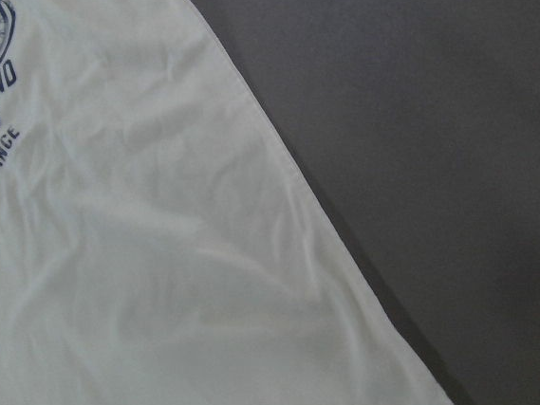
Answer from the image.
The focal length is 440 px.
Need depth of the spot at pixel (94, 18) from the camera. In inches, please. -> approximately 9.3 in
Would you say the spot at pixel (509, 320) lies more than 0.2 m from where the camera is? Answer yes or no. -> no
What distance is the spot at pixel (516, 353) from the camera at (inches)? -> approximately 6.5 in
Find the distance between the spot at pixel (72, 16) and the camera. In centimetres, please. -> approximately 24.1 cm
